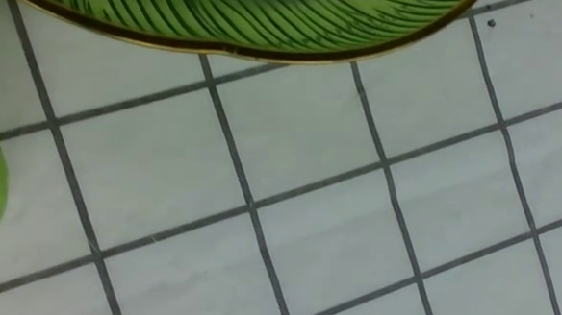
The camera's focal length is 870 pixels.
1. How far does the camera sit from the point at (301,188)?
Maybe 27.4 centimeters.
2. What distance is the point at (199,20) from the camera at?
The point at (199,20) sits about 24.5 centimeters away.
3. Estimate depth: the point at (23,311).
Somewhere near 24.2 centimeters.
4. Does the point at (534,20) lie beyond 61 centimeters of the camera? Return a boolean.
False
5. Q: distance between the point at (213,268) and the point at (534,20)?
14.8 centimeters or so.
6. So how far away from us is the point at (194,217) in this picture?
The depth is 26.1 centimeters.
